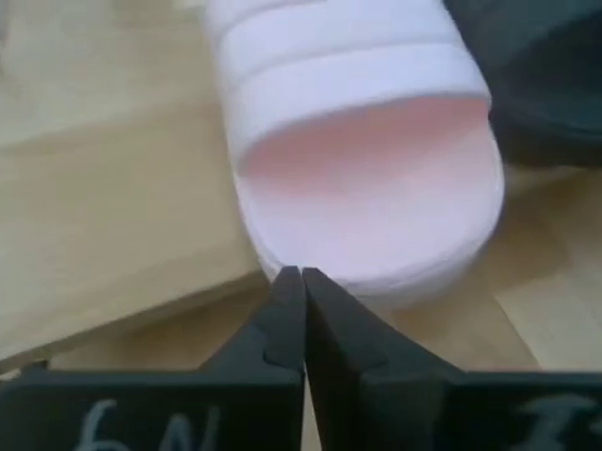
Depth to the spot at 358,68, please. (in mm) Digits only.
138
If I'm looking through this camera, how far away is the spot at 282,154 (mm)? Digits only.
142
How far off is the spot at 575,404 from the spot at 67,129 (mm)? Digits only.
225
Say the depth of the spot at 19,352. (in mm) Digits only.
135
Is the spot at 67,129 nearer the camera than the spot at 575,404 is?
No
